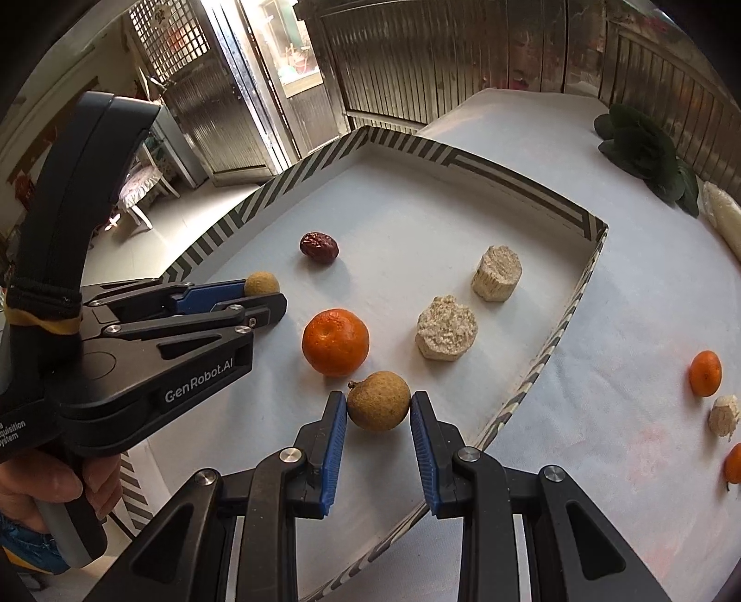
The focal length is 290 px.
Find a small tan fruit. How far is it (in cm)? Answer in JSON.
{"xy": [376, 400], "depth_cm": 11.5}
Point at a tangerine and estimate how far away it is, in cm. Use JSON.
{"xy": [335, 343], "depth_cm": 13.1}
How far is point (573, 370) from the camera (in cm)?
13.0
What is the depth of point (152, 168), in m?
1.676
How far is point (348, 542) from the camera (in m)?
0.111
